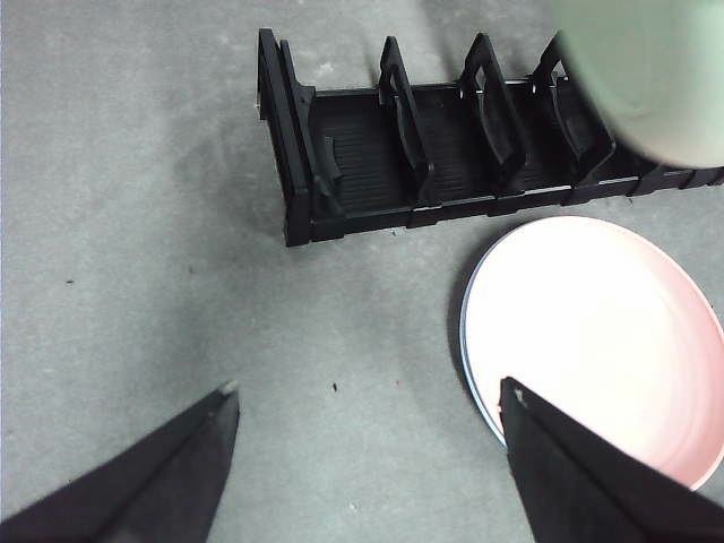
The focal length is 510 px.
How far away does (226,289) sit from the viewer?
0.346 meters

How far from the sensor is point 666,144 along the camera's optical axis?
16.6 cm

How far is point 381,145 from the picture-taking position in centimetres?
40.4

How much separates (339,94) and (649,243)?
0.874ft

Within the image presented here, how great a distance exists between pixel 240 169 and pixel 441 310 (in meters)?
0.180

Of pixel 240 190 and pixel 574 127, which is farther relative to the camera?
pixel 574 127

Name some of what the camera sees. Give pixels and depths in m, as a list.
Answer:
- pink plate (600,341): 0.386 m
- rack (453,153): 0.411 m
- green plate (645,68): 0.154 m

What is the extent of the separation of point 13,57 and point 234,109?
160mm

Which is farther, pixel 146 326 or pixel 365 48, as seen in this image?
pixel 365 48

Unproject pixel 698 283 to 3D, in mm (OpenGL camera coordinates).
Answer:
(272, -9, -428)

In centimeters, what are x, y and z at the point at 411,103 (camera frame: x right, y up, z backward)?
(2.6, 10.9, -33.3)

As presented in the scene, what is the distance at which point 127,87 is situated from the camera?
382mm

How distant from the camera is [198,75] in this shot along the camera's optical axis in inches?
15.67

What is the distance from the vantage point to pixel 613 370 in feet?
1.242

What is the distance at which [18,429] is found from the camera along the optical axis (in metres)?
0.293

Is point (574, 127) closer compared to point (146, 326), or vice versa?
point (146, 326)

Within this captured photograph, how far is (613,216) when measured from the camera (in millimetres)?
434

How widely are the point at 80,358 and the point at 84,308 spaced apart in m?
0.031
